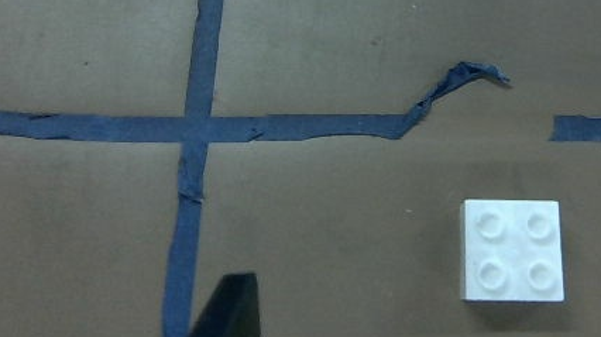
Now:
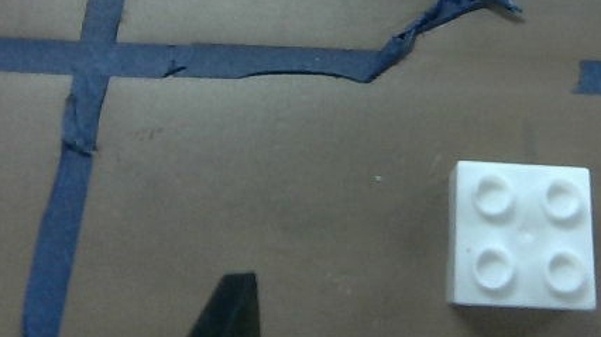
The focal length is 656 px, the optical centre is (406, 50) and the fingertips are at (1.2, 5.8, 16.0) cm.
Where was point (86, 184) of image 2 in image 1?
[199, 223]
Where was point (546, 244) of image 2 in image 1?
[528, 257]
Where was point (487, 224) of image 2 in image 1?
[487, 245]
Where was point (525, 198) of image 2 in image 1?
[513, 225]
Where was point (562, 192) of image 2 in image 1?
[539, 219]
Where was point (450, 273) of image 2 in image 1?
[462, 279]
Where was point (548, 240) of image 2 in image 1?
[529, 254]
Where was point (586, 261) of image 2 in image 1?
[556, 268]
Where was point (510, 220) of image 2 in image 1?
[502, 241]
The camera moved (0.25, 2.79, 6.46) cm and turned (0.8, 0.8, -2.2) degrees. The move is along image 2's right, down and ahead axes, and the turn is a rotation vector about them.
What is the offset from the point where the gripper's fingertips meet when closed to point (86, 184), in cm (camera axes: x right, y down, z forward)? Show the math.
Match in image 1: (199, 223)
Lens distortion: small
Without the rotation = (199, 223) rotated by (-0.8, -0.8, 2.2) degrees = (181, 225)
Parallax in x = 181 - 86 = 95 px
Pixels from centre = 181 - 406 = -225 px
Depth = (focal length * move right - pixels from centre * move ahead) / parallax = (656 * 0.25 - (-225) * 6.46) / 95 = (164 - (-1453.5)) / 95 = 1617.5 / 95 = 17.0 cm
Right of the camera = (x - centre x) * depth / focal length = (86 - 406) * 17.0 / 656 = -8.3 cm
Down from the camera = (y - centre y) * depth / focal length = (184 - 50) * 17.0 / 656 = 3.5 cm
Offset = (right, down, depth) - fingertips = (-8.3, 3.5, 17.0) - (1.2, 5.8, 16.0) = (-9.5, -2.3, 1.0) cm
Between the fingers? no
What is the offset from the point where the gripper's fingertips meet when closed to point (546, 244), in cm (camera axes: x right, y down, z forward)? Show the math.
Match in image 1: (528, 257)
Lens distortion: small
Without the rotation = (528, 257) rotated by (-0.8, -0.8, 2.2) degrees = (511, 271)
Parallax in x = 511 - 546 = -35 px
Pixels from centre = 511 - 406 = 105 px
Depth = (focal length * move right - pixels from centre * move ahead) / parallax = (656 * 0.25 - 105 * 6.46) / (-35) = (164 - 678.3) / (-35) = -514.3 / (-35) = 14.7 cm
Right of the camera = (x - centre x) * depth / focal length = (546 - 406) * 14.7 / 656 = 3.1 cm
Down from the camera = (y - centre y) * depth / focal length = (244 - 50) * 14.7 / 656 = 4.3 cm
Offset = (right, down, depth) - fingertips = (3.1, 4.3, 14.7) - (1.2, 5.8, 16.0) = (1.9, -1.5, -1.3) cm
Between the fingers? maybe
